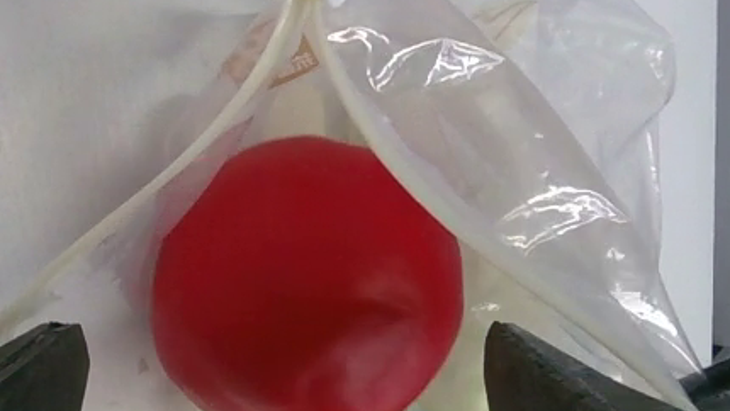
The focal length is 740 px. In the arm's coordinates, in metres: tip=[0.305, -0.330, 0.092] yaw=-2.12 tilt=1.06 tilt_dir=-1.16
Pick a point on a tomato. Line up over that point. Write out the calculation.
Tomato: pixel (306, 269)
Spot straight below the gripper: (169, 337)
Gap right in the picture ≈ 0.019 m
Gap up in the picture ≈ 0.016 m
Picture right, in the arm's axes = (cos(yaw), sin(yaw)) = (cos(-2.12), sin(-2.12)) = (-0.522, -0.853)
Picture up, in the arm's axes = (-sin(yaw), cos(yaw)) = (0.853, -0.522)
Move = gap right * picture right + gap up * picture up = 0.019 * (-0.522, -0.853) + 0.016 * (0.853, -0.522) = (0.004, -0.025) m
Goal = tip + move = (0.305, -0.330) + (0.004, -0.025) = (0.309, -0.355) m
Distance to move = sqrt(0.004^2 + (-0.025)^2) = 0.025 m
Lined up before the move (within 0.02 m)? 0.025 >= 0.02, so no
